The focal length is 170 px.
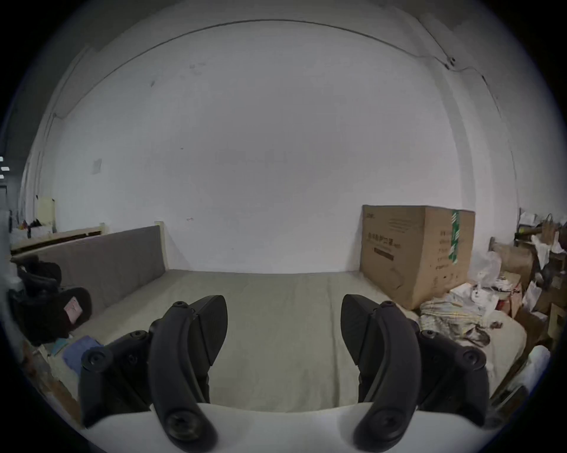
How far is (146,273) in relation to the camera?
0.835m

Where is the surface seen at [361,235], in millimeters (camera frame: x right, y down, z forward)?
(572, 64, 1150)

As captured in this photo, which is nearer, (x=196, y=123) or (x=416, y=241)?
(x=416, y=241)

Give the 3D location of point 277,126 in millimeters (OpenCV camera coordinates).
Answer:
(-39, -707, 1042)

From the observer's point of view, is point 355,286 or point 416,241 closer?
point 416,241

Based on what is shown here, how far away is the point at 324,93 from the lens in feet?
3.310

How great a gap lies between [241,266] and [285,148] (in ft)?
2.872

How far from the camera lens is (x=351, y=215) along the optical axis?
1.131m

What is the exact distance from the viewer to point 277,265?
1.151 meters

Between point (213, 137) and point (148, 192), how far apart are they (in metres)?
0.696

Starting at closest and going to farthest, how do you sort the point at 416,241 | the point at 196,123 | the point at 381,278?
the point at 416,241
the point at 381,278
the point at 196,123

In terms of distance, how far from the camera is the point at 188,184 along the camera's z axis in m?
1.071

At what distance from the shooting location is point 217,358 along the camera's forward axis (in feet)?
1.273

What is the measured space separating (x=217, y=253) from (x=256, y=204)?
448mm

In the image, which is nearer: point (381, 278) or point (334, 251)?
point (381, 278)

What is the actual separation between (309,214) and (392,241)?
55.5cm

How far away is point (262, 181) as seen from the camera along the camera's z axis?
3.569 feet

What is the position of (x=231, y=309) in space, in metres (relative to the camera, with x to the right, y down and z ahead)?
(-0.235, 0.378, 0.680)

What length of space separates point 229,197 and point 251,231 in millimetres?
279

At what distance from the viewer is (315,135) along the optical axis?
1.055 m

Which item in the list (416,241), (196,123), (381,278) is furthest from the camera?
(196,123)

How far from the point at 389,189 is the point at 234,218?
116.2 cm

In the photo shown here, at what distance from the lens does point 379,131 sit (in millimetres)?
1039
